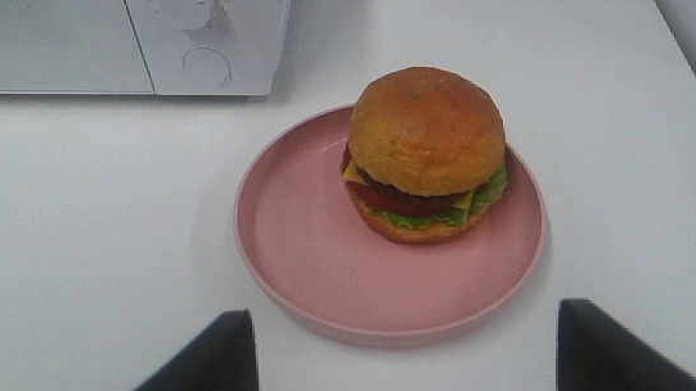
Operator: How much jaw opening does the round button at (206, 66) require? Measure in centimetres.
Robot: 3.6 cm
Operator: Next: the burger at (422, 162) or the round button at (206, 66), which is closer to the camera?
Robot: the burger
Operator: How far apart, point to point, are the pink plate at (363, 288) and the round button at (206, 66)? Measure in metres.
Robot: 0.220 m
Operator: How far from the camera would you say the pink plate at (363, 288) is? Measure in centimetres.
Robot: 41.9 cm
